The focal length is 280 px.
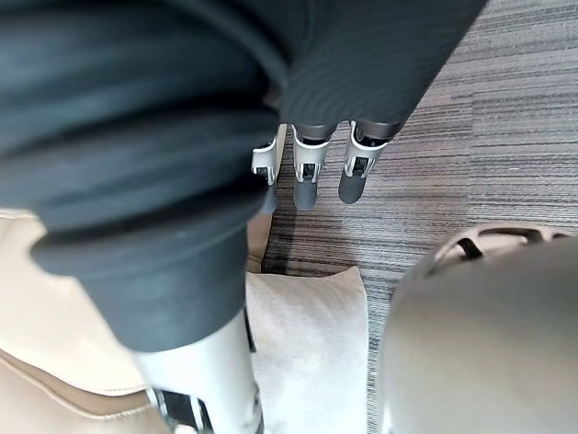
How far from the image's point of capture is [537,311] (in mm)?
65

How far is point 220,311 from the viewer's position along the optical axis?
0.065 metres

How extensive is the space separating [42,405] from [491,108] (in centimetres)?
82.1

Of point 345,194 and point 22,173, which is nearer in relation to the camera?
point 22,173

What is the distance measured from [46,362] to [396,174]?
0.623m

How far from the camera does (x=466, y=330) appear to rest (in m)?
0.074

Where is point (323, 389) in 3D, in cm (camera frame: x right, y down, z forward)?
(4.9, 25.0, 39.6)

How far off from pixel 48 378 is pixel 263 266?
0.412 m

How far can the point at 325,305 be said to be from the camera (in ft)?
1.474

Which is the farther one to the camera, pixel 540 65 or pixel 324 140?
pixel 540 65

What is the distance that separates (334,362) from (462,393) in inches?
15.83

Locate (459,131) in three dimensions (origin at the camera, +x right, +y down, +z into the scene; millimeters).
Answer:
(326, -162, 549)

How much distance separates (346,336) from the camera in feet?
1.527

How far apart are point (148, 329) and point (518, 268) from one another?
9.5cm

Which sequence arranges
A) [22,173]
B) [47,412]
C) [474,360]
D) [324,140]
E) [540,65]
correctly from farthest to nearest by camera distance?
[540,65]
[47,412]
[324,140]
[474,360]
[22,173]

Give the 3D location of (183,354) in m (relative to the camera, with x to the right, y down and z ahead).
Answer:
(-0.024, 0.032, 0.063)

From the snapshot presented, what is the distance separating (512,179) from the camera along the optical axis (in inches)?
19.70

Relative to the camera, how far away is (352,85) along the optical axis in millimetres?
75

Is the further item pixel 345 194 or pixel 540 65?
pixel 540 65

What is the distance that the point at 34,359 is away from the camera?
0.313m

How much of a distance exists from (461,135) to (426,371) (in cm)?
58.5

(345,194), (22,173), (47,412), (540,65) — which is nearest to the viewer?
(22,173)

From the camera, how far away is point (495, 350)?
66mm
